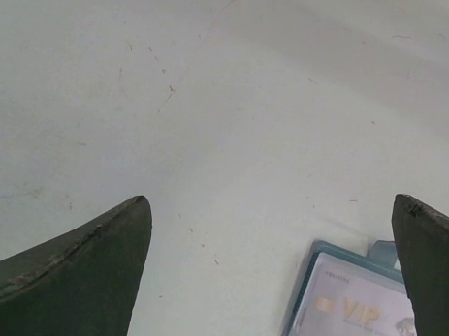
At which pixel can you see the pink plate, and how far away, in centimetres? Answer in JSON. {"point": null, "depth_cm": null}
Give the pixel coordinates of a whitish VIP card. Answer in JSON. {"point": [357, 312]}
